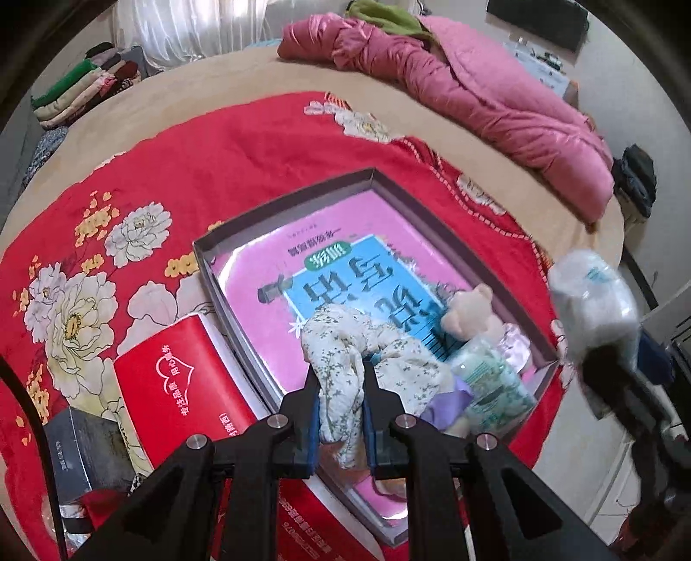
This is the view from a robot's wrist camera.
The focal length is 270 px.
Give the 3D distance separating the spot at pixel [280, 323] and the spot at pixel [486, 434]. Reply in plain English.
The actual distance between the spot at pixel [280, 323] and the spot at pixel [486, 434] is close to 0.184 metres.
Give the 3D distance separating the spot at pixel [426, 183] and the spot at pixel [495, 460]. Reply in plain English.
The actual distance between the spot at pixel [426, 183] and the spot at pixel [495, 460] is close to 0.346 metres.
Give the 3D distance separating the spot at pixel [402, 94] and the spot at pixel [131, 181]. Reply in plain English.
The actual distance between the spot at pixel [402, 94] and the spot at pixel [131, 181] is close to 0.691 metres.
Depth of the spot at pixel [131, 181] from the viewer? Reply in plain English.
The distance from the camera to the spot at pixel [131, 181] is 0.297 metres.
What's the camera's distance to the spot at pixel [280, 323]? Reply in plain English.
The spot at pixel [280, 323] has a depth from the camera of 0.221 metres.
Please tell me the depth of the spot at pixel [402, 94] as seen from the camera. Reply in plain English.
Looking through the camera, the spot at pixel [402, 94] is about 0.558 metres away.
